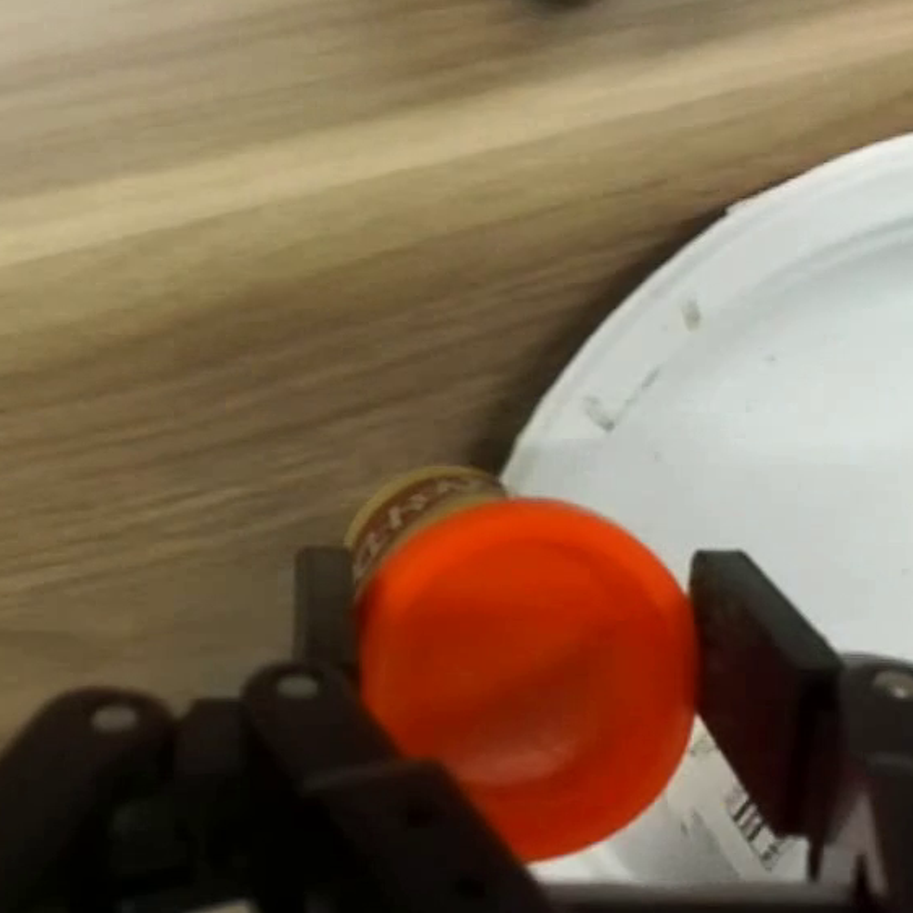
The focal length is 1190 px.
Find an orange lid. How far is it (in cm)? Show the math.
Location: (523, 616)
Endpoints: (406, 541), (667, 780)
Size in pixels = sqrt((667 - 406)^2 + (780 - 541)^2) = 354 px
Physical size ≈ 5.0 cm
Depth = focal length * physical size / size in pixels = 1190 * 5.0 / 354 = 16.8 cm
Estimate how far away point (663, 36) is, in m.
0.235
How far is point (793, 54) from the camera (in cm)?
23.8
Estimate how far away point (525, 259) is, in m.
0.247
